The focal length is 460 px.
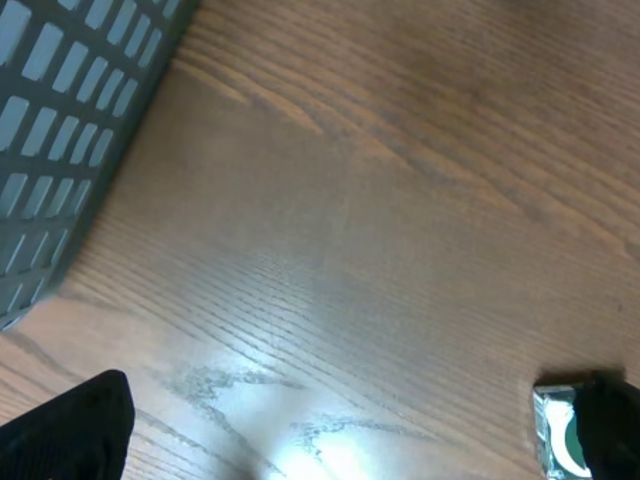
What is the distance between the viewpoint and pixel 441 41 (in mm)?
338

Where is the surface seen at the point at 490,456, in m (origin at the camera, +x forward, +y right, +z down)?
(0.343, 0.131, 0.166)

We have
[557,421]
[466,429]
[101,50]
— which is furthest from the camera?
[466,429]

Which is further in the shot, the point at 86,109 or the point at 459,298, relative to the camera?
the point at 459,298

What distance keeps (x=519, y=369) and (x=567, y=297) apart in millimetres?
66

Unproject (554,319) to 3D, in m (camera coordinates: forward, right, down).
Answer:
(0.336, 0.178, 0.061)

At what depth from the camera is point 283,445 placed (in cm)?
35.8

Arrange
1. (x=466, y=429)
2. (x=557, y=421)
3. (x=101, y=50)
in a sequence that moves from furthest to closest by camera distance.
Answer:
(x=466, y=429)
(x=557, y=421)
(x=101, y=50)

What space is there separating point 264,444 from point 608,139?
13.79 inches

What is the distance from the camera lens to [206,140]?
1.169 ft

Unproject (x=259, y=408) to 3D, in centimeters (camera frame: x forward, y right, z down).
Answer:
(35.9, -4.7, 13.1)

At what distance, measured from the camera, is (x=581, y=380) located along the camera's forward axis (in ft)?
1.100

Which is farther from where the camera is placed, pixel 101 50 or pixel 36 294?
pixel 36 294

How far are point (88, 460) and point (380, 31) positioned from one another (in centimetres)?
33.5

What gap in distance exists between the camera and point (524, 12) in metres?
0.332

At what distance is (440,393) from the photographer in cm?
34.5

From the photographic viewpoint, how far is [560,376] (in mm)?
336

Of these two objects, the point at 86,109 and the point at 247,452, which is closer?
the point at 86,109

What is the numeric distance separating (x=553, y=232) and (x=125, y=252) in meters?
0.328

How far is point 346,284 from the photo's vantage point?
35.0 cm

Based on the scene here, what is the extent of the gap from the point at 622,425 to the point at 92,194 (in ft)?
1.121

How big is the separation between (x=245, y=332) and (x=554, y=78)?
30.4 cm

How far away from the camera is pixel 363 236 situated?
347mm
